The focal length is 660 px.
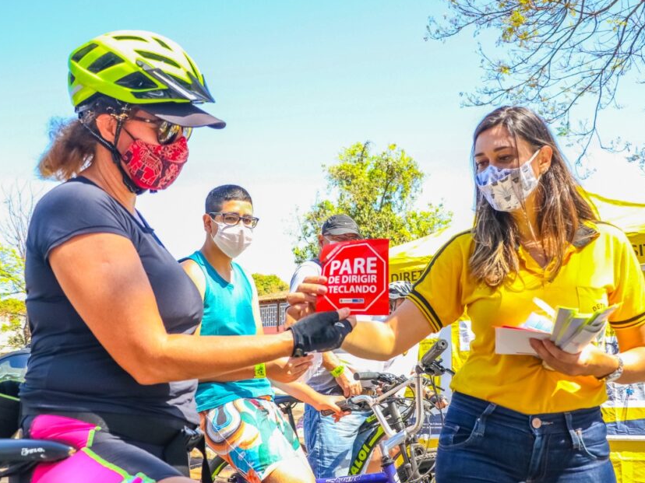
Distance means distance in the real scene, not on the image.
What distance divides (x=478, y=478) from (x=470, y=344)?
50 cm

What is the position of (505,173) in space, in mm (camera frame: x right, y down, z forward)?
(696, -257, 2511)

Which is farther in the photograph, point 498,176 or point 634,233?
point 634,233

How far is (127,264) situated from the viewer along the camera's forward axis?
4.91 feet

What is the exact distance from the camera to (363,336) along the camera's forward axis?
2443 millimetres

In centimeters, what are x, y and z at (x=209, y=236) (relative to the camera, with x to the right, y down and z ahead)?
(-70, -3, 411)

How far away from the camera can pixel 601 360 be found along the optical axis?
6.99 ft

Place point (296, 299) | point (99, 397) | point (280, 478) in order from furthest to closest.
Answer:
point (280, 478), point (296, 299), point (99, 397)

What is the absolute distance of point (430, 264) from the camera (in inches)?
102

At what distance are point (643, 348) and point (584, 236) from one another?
46 cm

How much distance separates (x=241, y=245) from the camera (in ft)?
13.6

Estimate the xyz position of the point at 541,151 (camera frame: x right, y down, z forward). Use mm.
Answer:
(846, -350, 2561)

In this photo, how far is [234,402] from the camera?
11.1 ft

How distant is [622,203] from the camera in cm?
691

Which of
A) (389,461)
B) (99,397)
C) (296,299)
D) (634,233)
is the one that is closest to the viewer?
(99,397)

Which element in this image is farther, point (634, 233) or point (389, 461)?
point (634, 233)

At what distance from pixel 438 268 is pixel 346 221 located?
3.26 metres

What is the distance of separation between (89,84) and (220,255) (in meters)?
2.17

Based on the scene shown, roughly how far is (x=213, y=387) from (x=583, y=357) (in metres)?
1.94

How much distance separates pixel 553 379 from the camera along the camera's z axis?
2237mm

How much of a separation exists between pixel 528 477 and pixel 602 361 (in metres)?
0.46

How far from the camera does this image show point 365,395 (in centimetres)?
474

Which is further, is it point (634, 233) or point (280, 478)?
point (634, 233)
